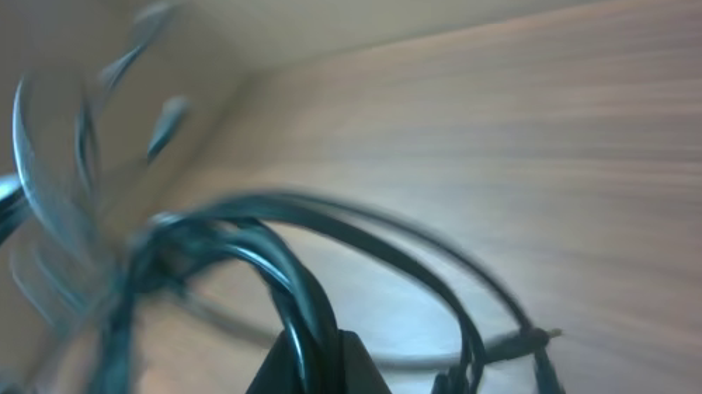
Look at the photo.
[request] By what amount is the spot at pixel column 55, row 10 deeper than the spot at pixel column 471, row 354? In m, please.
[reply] 0.400
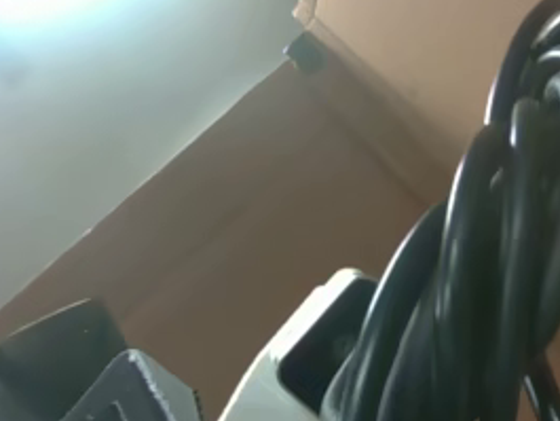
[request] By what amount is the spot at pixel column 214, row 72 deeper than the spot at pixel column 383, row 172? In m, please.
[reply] 1.435
